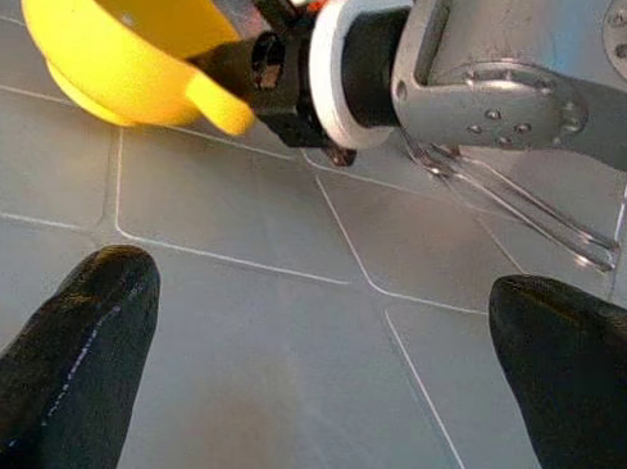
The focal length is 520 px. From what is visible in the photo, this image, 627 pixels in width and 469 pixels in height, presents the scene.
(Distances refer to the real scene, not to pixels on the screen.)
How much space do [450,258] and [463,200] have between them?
0.261 feet

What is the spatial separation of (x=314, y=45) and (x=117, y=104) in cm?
8.9

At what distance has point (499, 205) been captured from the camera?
354mm

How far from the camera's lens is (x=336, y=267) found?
234mm

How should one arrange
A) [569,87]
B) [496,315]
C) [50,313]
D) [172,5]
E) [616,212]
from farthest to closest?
[616,212], [172,5], [569,87], [496,315], [50,313]

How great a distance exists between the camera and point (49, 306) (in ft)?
0.235

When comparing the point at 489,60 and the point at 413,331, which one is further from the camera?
the point at 413,331

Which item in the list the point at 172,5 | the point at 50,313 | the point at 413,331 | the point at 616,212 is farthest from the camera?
the point at 616,212

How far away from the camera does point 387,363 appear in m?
0.194

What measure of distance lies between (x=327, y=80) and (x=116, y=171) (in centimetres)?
10.7

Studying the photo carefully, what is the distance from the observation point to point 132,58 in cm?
20.6

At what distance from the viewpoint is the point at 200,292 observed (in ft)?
0.630

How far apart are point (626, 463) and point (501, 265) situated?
9.05 inches

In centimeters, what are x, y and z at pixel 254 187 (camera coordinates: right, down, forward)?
(-3.0, -2.4, 26.7)

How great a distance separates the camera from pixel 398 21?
7.90 inches

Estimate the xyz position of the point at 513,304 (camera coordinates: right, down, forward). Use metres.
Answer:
(0.036, 0.013, 0.094)

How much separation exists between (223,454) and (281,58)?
0.522ft

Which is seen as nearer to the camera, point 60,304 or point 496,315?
point 60,304

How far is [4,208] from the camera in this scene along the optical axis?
194 mm

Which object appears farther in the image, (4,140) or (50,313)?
(4,140)

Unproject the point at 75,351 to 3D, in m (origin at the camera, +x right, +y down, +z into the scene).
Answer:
(-0.030, 0.015, 0.063)

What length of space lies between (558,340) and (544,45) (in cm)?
11.7

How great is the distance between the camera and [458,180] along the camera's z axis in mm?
366
